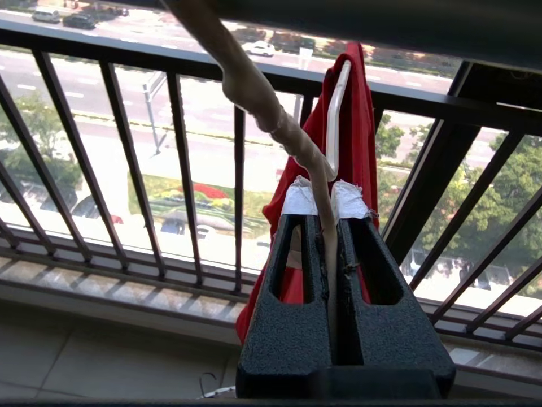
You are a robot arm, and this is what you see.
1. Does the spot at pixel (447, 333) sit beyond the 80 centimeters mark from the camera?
Yes
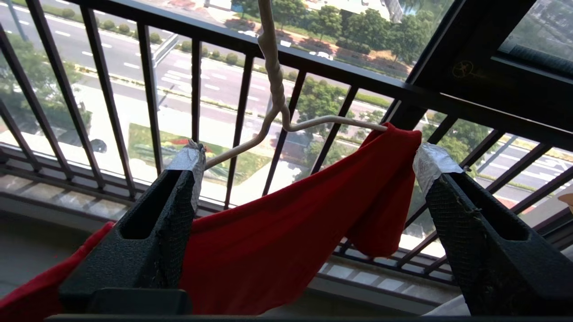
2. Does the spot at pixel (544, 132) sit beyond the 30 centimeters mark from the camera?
Yes
